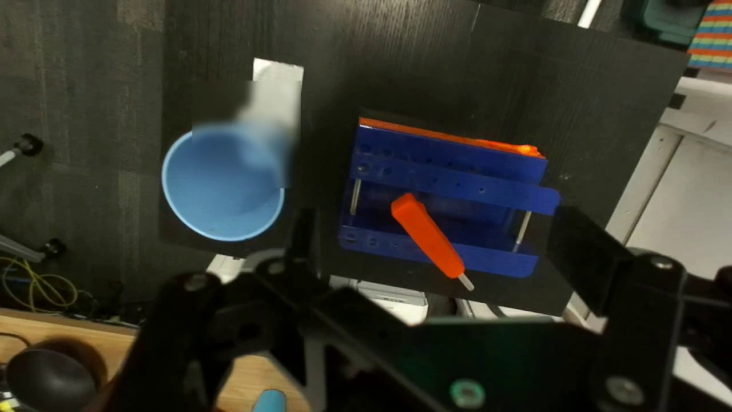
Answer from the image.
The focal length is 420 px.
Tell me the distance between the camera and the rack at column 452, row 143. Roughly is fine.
40 centimetres, roughly.
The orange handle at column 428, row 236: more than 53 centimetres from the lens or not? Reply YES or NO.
NO.
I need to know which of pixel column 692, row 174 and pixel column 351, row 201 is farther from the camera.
It would be pixel column 692, row 174.
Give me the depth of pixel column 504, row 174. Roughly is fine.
Its depth is about 41 centimetres.
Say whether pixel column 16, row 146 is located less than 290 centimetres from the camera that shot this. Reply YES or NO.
YES.
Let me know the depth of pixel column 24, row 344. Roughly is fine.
Close to 84 centimetres.
